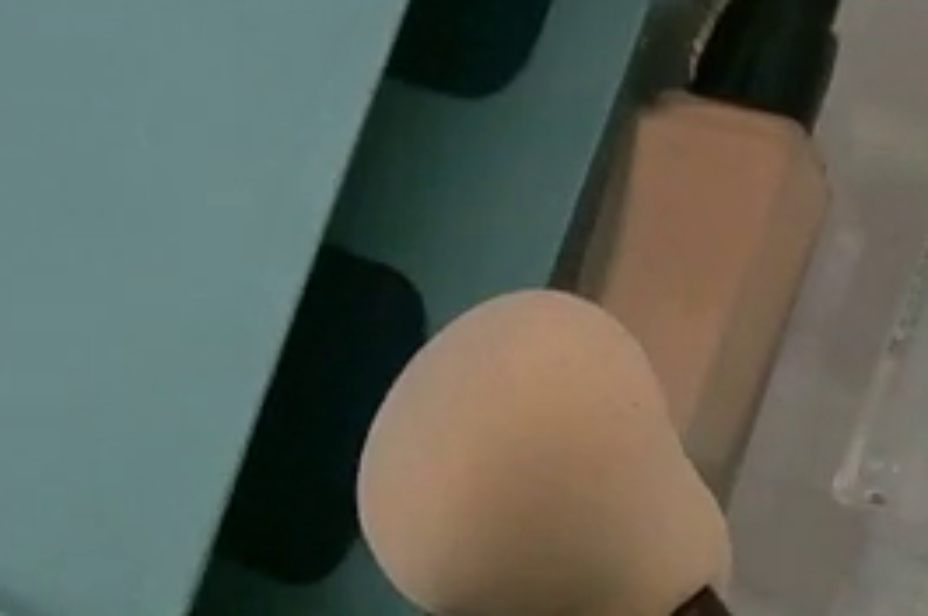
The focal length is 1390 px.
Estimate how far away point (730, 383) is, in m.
0.229
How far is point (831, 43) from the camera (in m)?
0.235
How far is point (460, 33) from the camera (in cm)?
25.3
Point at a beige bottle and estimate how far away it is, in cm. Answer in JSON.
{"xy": [723, 194], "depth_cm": 22.4}
